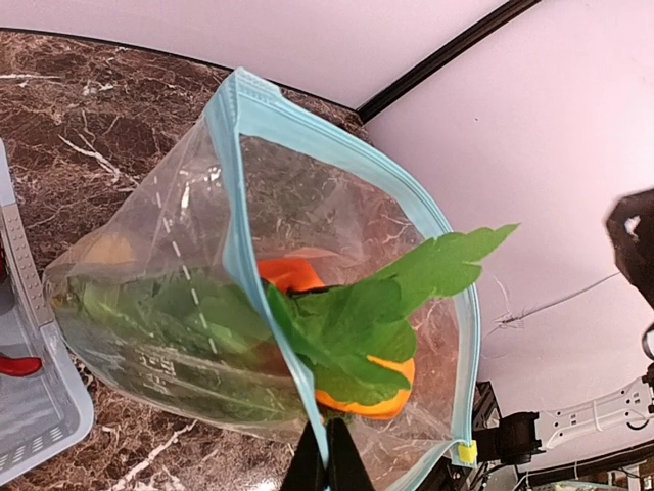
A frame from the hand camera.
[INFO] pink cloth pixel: Not in view
